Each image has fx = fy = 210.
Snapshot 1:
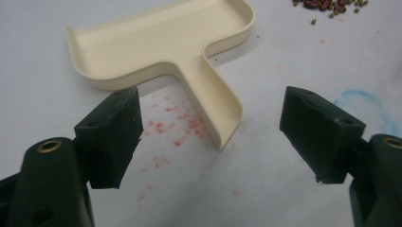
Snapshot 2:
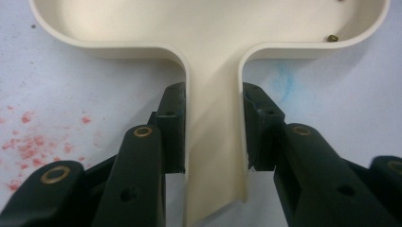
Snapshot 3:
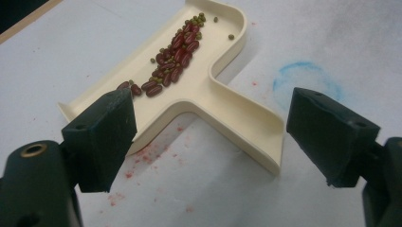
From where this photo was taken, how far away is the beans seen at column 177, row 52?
19.6 cm

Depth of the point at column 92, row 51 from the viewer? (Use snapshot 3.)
24.3 cm

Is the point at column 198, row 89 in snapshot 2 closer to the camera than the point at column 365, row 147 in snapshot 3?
nope

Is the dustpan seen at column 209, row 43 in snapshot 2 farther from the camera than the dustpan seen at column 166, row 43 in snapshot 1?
nope

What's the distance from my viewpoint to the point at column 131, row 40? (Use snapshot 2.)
10.7 cm

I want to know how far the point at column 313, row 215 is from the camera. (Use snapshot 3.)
11.3 cm

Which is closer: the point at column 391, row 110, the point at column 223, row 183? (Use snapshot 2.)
the point at column 223, row 183

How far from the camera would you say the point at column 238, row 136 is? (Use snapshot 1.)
15.4 cm

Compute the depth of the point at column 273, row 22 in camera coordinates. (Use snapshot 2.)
11.0 cm

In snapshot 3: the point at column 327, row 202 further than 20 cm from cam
nope

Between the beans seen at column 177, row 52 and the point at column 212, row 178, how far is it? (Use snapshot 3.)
12.1 cm

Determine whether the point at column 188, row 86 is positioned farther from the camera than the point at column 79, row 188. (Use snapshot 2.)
yep

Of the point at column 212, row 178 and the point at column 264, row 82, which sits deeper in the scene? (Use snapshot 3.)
the point at column 264, row 82

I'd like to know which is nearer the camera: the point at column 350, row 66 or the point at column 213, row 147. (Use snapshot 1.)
the point at column 213, row 147

